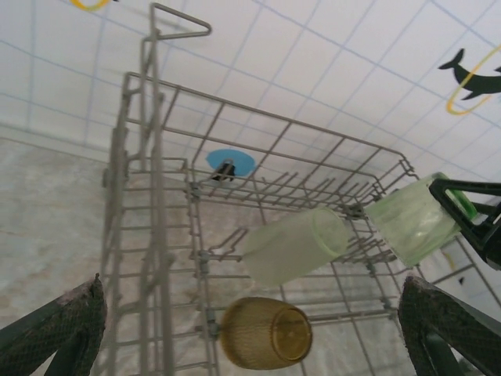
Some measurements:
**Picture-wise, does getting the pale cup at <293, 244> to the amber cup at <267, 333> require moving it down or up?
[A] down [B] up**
[A]

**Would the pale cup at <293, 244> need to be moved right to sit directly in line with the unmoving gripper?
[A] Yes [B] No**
[B]

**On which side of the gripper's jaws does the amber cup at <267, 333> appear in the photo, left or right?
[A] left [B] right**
[B]

